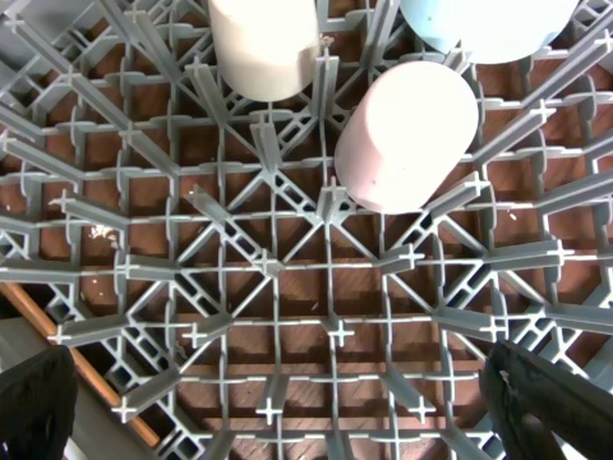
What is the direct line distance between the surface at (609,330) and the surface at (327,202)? My estimate is 17.6 cm.
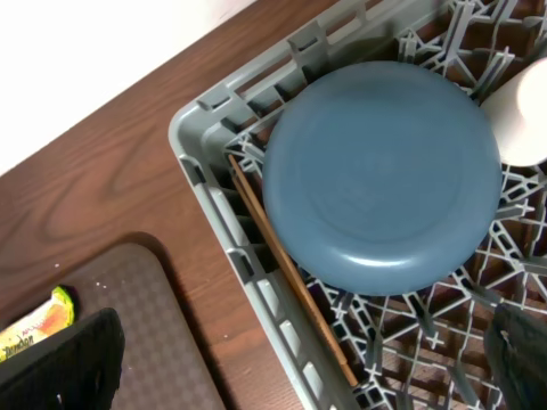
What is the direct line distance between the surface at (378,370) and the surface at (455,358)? My estimate is 7.3 cm.
